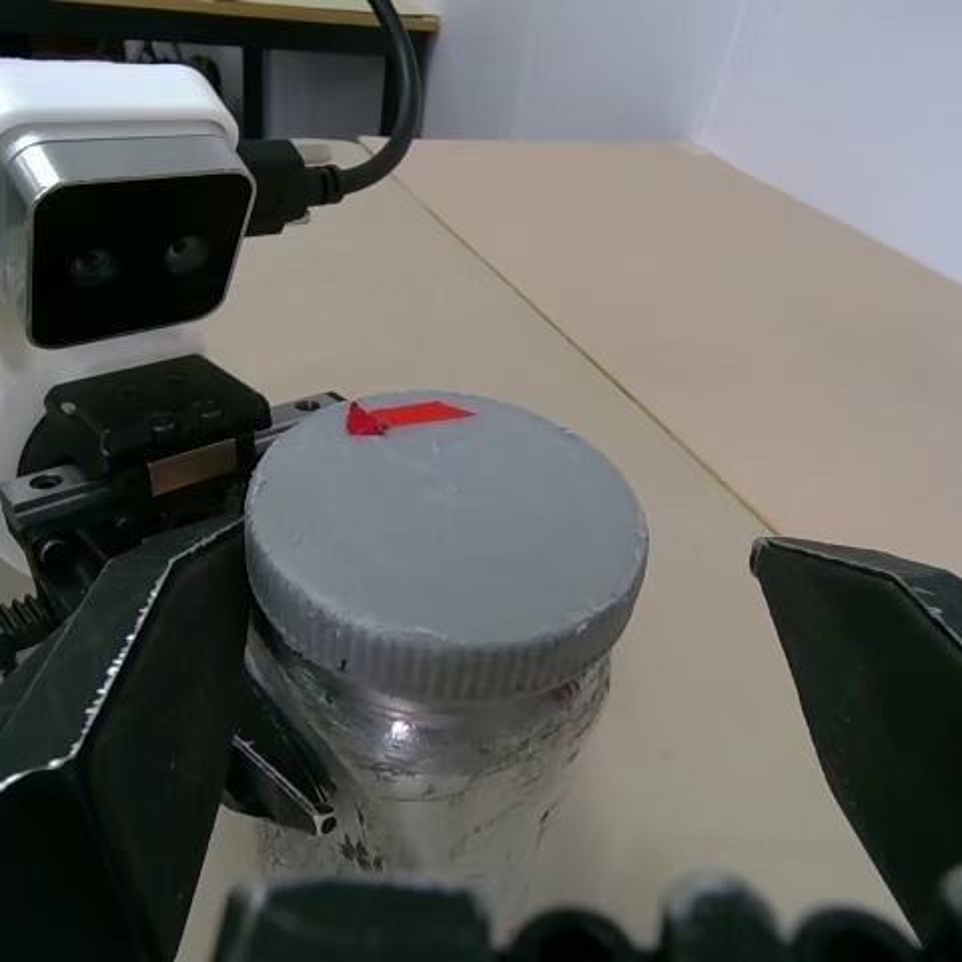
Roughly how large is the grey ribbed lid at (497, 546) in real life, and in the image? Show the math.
True size ≈ 4.3 cm
Endpoints: (247, 546), (646, 546)
Apparent size = 646 - 247 = 399 px
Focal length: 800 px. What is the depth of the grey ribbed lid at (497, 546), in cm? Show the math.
Distance = focal length × true size / apparent size = 800 × 4.3 / 399 = 8.6 cm
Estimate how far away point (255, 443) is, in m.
0.166
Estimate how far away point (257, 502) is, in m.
0.089
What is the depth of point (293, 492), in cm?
9.1
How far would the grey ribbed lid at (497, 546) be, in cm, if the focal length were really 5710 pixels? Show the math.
Distance = focal length × true size / apparent size = 5710 × 4.3 / 399 = 61.5 cm
